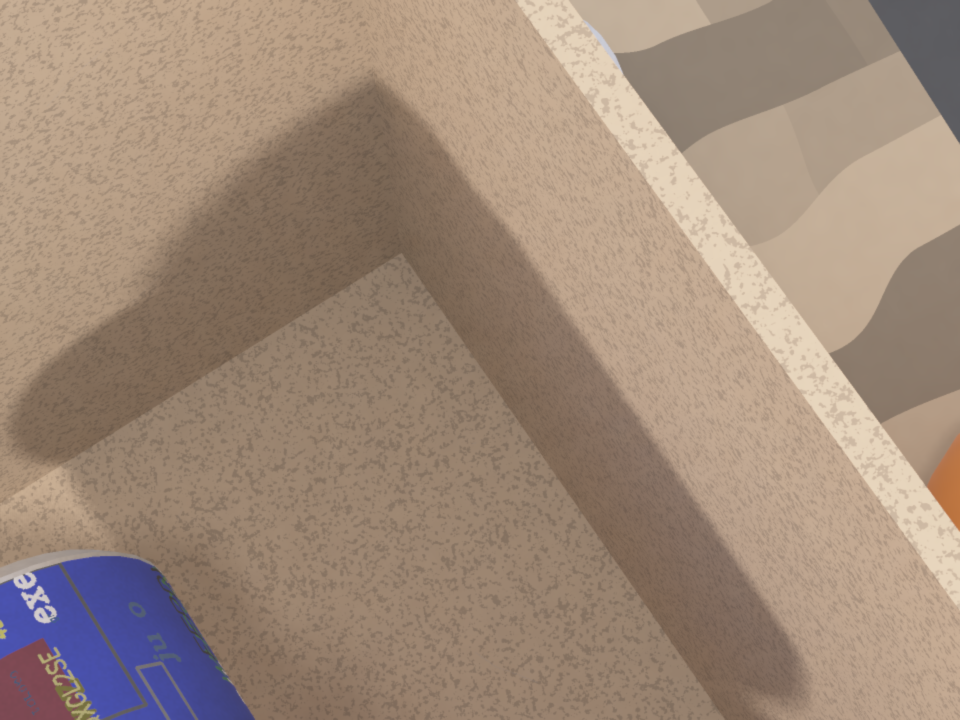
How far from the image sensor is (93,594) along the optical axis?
47.3 cm

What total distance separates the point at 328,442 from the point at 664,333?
18.4 centimetres

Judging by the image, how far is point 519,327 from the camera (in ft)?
1.766

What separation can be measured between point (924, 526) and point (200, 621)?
0.824 ft

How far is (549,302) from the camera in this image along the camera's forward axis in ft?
1.633

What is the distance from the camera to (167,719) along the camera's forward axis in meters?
0.461

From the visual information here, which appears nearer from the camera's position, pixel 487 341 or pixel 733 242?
pixel 733 242

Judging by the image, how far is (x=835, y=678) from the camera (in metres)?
0.462

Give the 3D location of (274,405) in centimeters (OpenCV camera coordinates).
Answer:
(-4.3, 1.0, 60.6)

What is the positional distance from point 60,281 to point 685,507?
0.399 feet

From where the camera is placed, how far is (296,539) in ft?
1.958

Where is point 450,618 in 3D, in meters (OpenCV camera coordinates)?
(-0.006, 0.053, 0.591)

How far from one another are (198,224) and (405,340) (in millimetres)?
85

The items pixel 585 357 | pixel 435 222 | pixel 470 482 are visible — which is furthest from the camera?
pixel 470 482

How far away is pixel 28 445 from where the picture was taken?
58.2 cm

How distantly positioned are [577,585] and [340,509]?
2.05 inches

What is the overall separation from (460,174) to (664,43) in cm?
14.0

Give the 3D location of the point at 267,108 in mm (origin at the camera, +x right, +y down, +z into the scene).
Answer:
(-38, -45, 509)

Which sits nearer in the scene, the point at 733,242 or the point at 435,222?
the point at 733,242

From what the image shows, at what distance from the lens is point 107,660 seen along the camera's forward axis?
0.464 meters

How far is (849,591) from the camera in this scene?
418mm

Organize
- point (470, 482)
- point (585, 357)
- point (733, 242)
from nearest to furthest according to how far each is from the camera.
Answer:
point (733, 242) → point (585, 357) → point (470, 482)
